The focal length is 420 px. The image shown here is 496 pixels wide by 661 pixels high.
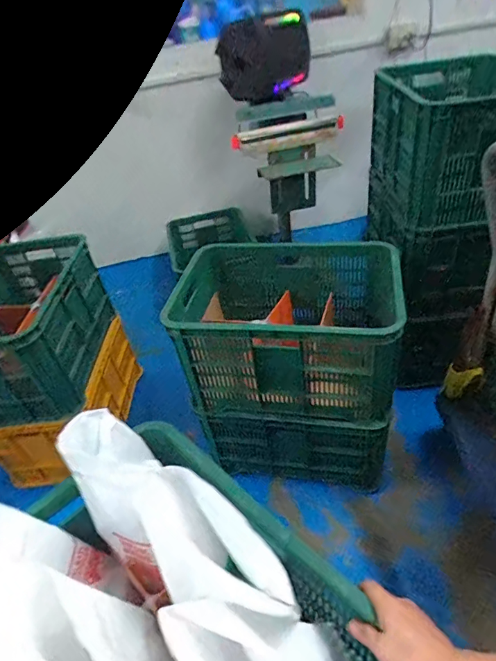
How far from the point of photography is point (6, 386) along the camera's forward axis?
1.06 metres

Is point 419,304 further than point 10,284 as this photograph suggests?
No

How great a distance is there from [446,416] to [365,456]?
0.30 meters

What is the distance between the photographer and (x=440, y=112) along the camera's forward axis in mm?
909

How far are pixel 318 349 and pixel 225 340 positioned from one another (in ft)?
0.66

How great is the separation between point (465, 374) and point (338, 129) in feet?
2.96

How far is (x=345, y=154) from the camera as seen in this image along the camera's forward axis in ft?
5.07

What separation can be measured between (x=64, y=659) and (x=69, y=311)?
0.87 metres

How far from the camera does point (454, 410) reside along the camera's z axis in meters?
1.17

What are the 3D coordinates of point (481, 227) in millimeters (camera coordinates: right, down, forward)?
(566, -249, 1026)

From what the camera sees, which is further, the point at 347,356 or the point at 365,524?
the point at 365,524

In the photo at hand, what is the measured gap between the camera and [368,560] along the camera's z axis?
1.01 meters

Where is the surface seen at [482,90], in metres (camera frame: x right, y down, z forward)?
(0.632, -0.645, 1.152)

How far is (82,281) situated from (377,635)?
43.76 inches

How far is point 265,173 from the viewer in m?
1.57

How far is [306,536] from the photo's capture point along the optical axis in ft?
3.86

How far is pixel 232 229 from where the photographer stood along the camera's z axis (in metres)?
1.99

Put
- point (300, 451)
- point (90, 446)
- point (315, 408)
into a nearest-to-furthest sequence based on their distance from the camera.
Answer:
point (90, 446) < point (315, 408) < point (300, 451)

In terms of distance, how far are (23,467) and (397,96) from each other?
148.8 centimetres

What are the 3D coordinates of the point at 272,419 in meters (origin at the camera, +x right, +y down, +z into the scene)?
(0.061, 0.226, 1.060)

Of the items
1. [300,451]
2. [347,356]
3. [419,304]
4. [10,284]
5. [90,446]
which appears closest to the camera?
[90,446]

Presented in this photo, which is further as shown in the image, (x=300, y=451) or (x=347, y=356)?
(x=300, y=451)

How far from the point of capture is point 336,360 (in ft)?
2.96
